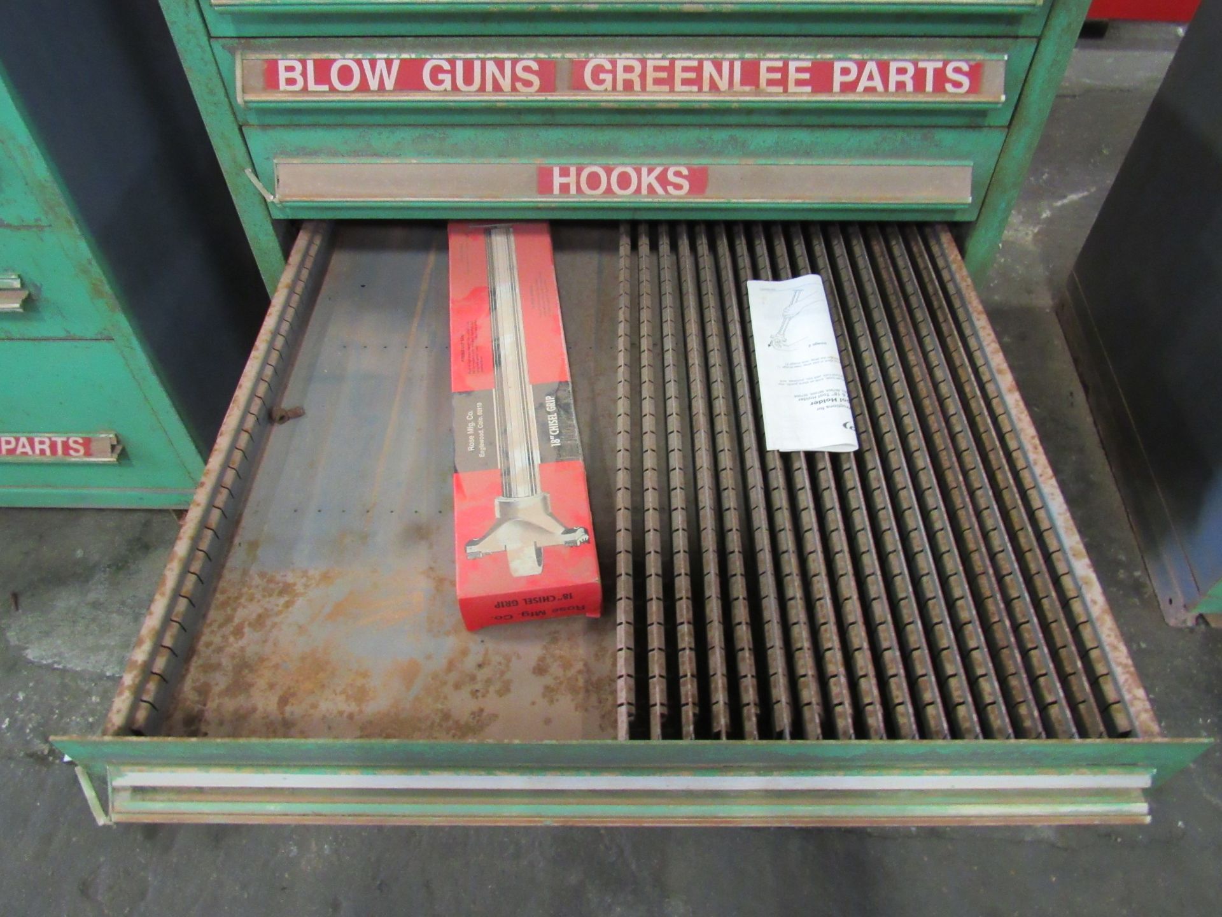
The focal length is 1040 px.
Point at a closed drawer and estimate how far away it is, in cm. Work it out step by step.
Location: (629, 81)
Edge pixels: (226, 81), (1021, 81)
Size in the image = 1021 - 226 = 795 px
Real size: about 66.7 cm
Depth = focal length * real size / size in the image = 1040 * 66.7 / 795 = 87.3 cm
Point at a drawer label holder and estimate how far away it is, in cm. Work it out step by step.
Location: (622, 77)
Edge pixels: (244, 77), (1001, 77)
Size in the image = 1001 - 244 = 757 px
Real size: about 63.5 cm
Depth = focal length * real size / size in the image = 1040 * 63.5 / 757 = 87.2 cm
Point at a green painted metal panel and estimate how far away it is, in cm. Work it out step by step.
Location: (626, 763)
Edge pixels: (87, 772), (1207, 746)
Size in the image = sqrt((1207 - 87)^2 + (772 - 746)^2) = 1120 px
Real size: about 75.3 cm
Depth = focal length * real size / size in the image = 1040 * 75.3 / 1120 = 69.9 cm
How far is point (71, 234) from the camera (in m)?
0.997
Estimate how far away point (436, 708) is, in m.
0.751
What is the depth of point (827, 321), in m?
0.919
